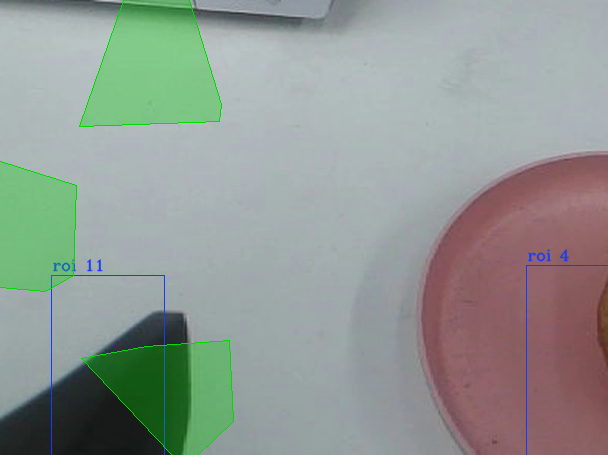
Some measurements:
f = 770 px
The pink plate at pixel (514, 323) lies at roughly 0.38 m from the camera.
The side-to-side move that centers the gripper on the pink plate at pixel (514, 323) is 0.05 m to the right.
